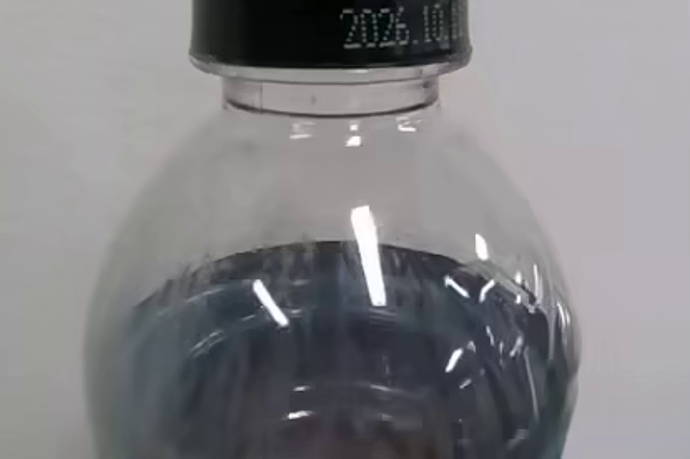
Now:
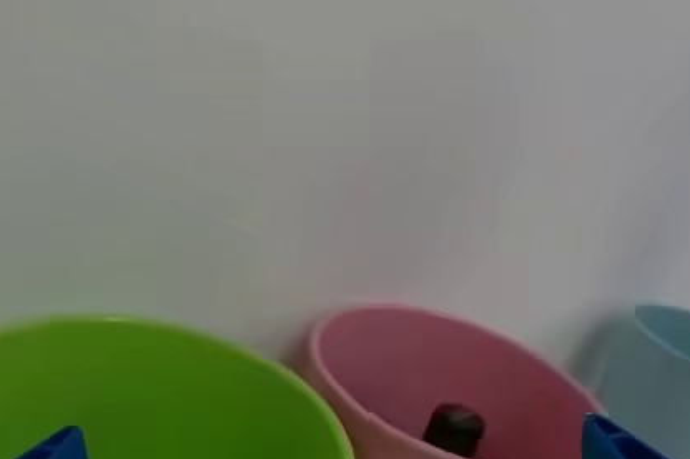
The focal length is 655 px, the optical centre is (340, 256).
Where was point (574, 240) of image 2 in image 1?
[605, 414]
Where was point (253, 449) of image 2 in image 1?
out of view
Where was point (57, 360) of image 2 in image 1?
out of view
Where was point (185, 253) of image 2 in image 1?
out of view
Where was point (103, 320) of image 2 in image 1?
out of view
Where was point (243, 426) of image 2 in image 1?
out of view
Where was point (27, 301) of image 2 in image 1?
out of view
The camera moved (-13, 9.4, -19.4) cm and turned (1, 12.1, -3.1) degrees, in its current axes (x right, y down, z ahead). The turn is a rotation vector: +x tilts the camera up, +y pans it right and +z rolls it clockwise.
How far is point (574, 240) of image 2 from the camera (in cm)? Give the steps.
Same point in image 1: (605, 414)
Lens distortion: small
Corrected for the turn = (605, 414) rotated by (-1, -12.1, 3.1) degrees = (447, 426)
Parallax in y = 426 - 240 = 186 px
Pixels from centre = 426 - 256 = 170 px
Depth = (focal length * move down - pixels from centre * move ahead) / parallax = (655 * 9.4 - 170 * (-19.4)) / 186 = (6157 - (-3298)) / 186 = 9455 / 186 = 50.8 cm
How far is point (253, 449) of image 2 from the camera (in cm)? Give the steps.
Same point in image 1: out of view, so can't triangulate
Depth by eye: about 31.2 cm
